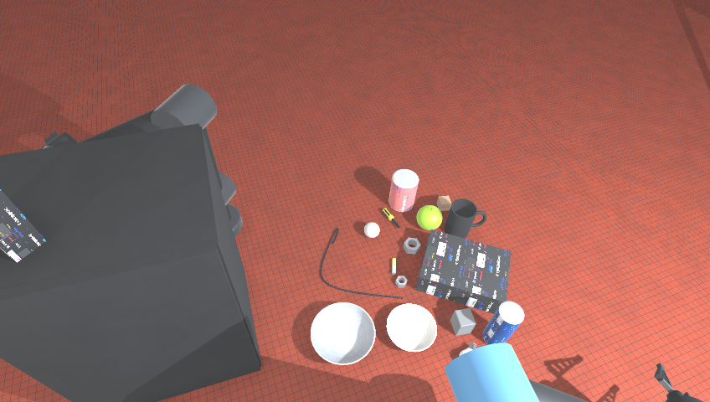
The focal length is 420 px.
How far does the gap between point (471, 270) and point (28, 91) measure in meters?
1.64

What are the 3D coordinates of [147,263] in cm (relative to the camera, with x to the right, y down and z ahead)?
(-26.9, 8.1, 54.5)

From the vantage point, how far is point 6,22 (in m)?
1.82

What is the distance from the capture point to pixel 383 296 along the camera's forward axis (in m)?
1.04

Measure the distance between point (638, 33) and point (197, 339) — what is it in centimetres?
231.5

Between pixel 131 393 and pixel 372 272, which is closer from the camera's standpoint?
pixel 131 393

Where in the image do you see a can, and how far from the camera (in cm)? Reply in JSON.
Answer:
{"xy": [403, 190], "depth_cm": 114.4}

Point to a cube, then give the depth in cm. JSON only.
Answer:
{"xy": [444, 203], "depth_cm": 120.8}

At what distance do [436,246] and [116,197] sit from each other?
28.51 inches

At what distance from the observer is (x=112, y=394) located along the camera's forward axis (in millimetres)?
774

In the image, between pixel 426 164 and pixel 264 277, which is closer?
pixel 264 277

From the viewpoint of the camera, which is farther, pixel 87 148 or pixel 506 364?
pixel 87 148

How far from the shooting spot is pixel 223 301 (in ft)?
2.16

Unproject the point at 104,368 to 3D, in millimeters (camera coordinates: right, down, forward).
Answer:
(-416, 277, 696)

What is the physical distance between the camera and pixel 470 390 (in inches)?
18.75

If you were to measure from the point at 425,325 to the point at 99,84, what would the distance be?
1.45m

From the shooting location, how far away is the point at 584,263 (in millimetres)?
1129

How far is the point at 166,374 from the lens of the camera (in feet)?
2.58

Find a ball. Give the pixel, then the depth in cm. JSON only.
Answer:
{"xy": [372, 229], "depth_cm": 112.4}

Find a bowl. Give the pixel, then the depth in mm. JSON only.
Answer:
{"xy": [411, 327], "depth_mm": 985}

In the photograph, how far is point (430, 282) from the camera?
100.8cm
